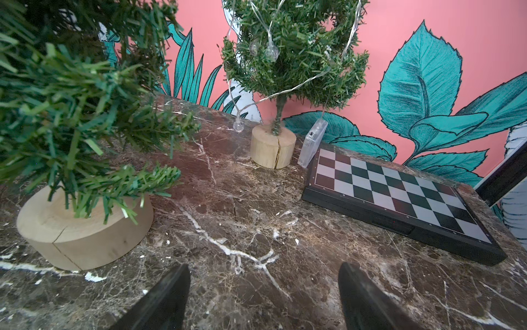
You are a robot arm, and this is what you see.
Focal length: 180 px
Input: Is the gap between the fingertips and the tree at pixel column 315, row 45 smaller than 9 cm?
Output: No.
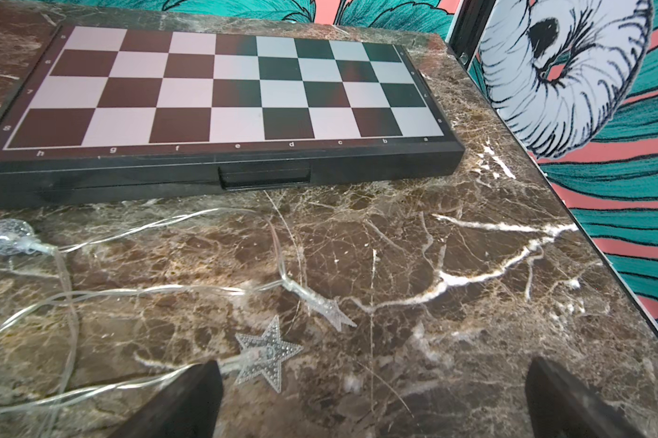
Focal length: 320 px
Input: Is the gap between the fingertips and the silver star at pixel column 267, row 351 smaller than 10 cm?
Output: Yes.
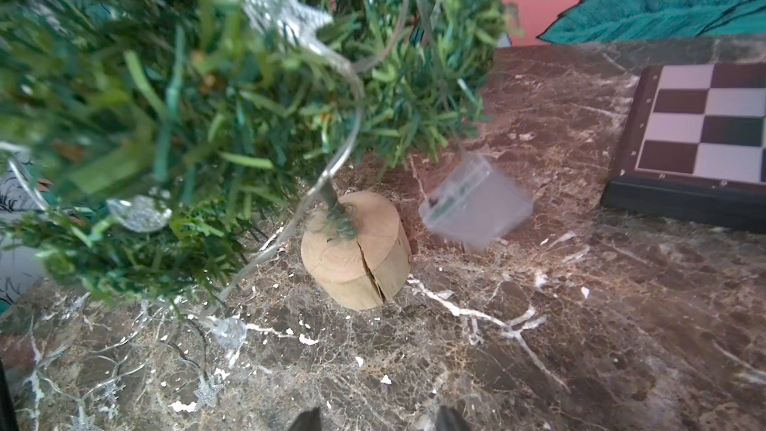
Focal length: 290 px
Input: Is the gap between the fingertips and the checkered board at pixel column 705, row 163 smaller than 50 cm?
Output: Yes.
